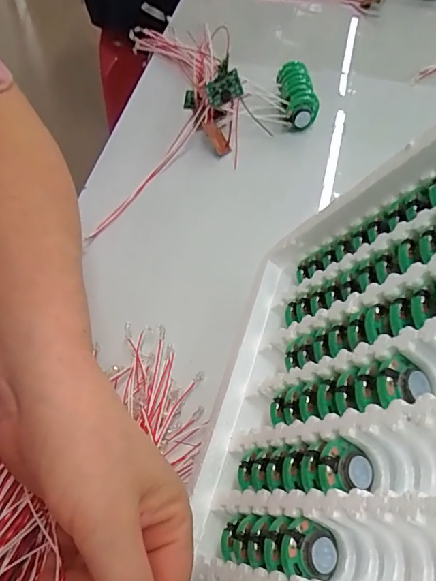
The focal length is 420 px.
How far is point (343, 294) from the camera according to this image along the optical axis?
22.0 cm

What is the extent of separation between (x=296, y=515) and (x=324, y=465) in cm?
2.4

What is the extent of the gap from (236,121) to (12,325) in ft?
0.977

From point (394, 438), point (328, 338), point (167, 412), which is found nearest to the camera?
point (394, 438)

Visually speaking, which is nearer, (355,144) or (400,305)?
(400,305)

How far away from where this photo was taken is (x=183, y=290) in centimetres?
53.7

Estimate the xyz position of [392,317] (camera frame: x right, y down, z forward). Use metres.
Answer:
(0.073, 0.014, 0.179)

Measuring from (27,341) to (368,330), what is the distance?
14.5 centimetres

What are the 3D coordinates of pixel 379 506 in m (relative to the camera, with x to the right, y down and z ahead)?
(0.053, 0.071, 0.126)

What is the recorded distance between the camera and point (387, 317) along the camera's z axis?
0.598ft

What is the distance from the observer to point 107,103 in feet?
4.255

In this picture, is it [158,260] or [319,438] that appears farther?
[158,260]

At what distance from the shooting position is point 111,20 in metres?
1.138

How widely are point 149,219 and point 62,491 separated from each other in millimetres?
403

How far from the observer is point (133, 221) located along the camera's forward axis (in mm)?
525

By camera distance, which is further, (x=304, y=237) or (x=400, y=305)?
(x=304, y=237)

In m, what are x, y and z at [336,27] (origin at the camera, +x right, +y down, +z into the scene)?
(0.130, -0.272, 0.552)

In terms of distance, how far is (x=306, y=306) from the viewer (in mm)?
242

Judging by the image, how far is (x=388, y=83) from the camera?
1.570ft

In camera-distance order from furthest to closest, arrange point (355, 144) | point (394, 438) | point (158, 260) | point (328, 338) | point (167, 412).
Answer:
point (355, 144) → point (158, 260) → point (167, 412) → point (328, 338) → point (394, 438)

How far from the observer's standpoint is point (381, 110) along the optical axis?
0.528 metres

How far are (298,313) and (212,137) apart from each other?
0.218 metres

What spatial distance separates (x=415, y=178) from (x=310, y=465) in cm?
14.9
